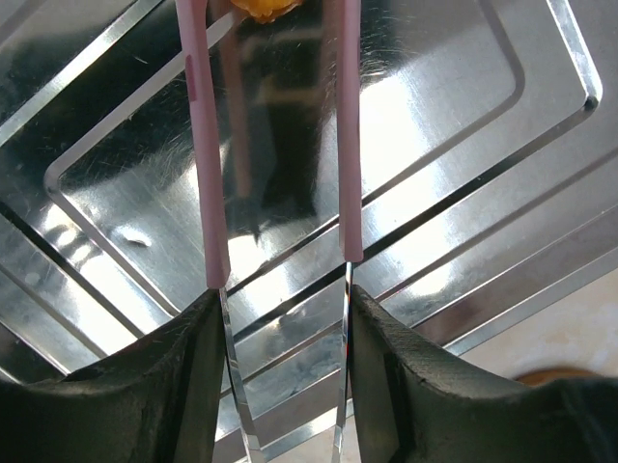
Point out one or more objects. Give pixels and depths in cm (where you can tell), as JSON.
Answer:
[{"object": "steel tray", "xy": [488, 116], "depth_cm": 16.3}, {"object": "orange-yellow pastry", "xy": [265, 8]}]

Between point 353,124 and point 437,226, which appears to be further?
point 437,226

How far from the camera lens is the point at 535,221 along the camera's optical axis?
0.597ft

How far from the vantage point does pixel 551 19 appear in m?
0.150

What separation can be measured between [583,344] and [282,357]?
0.151 meters

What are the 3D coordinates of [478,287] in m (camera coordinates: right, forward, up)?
(0.078, 0.194, -0.026)

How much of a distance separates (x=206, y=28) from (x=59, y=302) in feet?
0.448

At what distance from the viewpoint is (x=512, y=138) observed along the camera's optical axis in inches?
6.57

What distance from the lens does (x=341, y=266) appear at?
186 mm

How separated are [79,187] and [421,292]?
154 millimetres

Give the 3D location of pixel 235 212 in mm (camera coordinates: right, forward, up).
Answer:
(-31, 174, 8)

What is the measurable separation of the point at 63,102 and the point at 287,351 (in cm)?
14.3

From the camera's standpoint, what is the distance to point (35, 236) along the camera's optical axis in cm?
17.3

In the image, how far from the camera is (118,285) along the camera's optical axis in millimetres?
184

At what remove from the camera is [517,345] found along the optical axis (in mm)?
209

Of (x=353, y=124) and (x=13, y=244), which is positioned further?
(x=13, y=244)

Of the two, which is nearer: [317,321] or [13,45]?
[13,45]

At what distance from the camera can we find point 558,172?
0.174 meters
